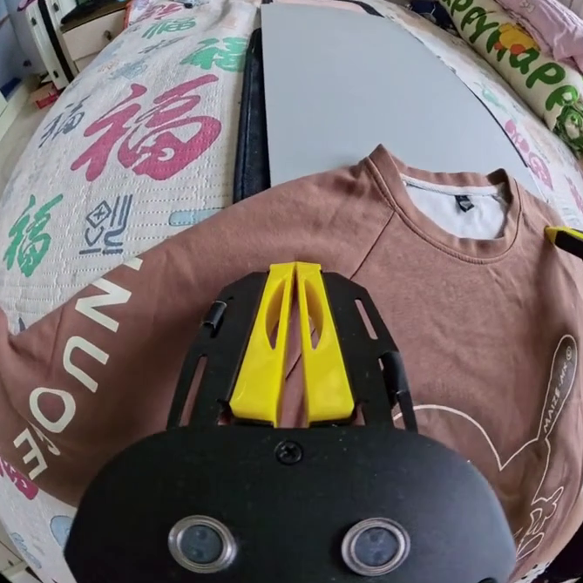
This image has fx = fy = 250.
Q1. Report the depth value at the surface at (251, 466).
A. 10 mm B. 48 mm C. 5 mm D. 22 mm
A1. B.

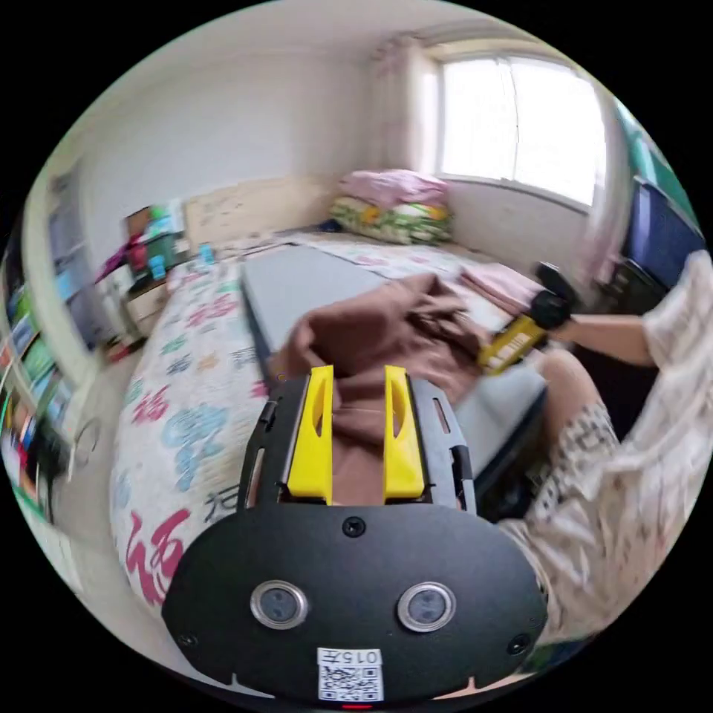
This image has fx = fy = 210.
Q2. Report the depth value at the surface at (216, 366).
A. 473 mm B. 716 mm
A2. A.

